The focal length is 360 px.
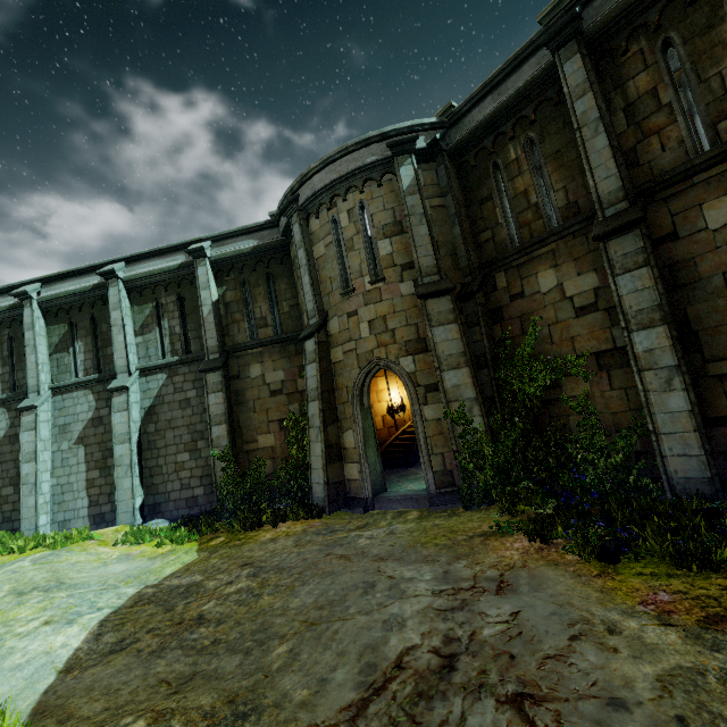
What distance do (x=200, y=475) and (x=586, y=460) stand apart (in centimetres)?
1180

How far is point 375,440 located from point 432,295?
4.44 meters

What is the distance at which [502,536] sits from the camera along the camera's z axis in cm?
617

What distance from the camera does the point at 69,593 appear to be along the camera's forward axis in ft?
22.0

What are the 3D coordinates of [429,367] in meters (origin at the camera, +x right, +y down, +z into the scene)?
(1.78, 0.11, 9.73)

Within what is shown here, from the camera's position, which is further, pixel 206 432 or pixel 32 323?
pixel 32 323

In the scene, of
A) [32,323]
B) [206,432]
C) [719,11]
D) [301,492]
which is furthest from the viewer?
[32,323]

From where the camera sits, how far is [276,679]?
3764mm

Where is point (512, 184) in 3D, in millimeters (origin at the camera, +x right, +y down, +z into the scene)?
(3840, -4599, 9344)

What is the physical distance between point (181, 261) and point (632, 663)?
1585 centimetres

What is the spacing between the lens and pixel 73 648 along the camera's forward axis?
485cm

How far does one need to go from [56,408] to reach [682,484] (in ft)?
62.7

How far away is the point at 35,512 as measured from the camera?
12.8 m

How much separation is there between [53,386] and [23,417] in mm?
1411

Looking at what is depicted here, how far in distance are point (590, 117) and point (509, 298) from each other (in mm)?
4016

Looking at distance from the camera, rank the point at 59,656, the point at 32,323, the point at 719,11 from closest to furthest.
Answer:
the point at 59,656 → the point at 719,11 → the point at 32,323

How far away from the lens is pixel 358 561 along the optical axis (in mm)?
6367

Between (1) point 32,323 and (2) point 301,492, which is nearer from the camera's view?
(2) point 301,492

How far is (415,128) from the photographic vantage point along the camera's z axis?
10.4 m

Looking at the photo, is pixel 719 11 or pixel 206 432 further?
pixel 206 432

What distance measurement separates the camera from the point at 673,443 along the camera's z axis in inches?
254

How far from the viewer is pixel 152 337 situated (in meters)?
14.1

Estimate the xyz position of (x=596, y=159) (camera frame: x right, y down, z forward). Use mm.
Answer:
(4824, -4214, 7512)
